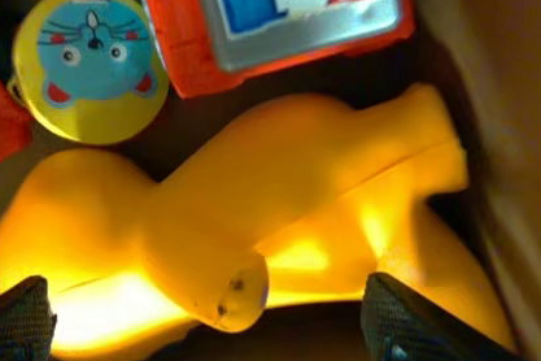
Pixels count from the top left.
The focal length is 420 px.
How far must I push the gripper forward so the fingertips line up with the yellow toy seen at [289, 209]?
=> The yellow toy seen at [289, 209] is 1.1 cm ahead.
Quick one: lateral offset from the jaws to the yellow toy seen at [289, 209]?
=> Roughly 1.9 cm right.
